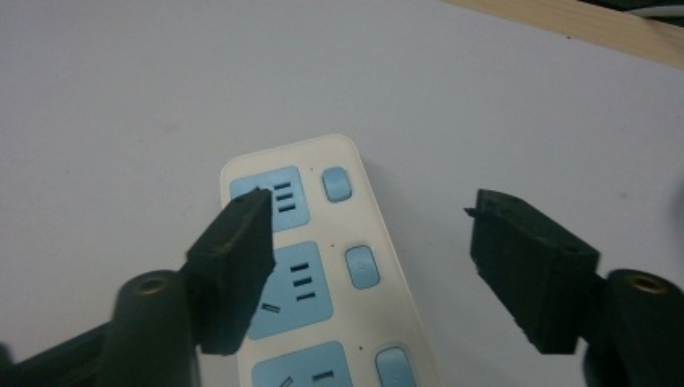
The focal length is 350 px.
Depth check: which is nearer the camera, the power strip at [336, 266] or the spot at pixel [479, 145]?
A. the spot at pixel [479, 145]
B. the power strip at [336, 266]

B. the power strip at [336, 266]

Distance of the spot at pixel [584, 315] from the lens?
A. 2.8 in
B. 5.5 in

A. 2.8 in

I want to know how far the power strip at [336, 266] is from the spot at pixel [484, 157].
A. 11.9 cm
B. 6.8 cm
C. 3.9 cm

A. 11.9 cm

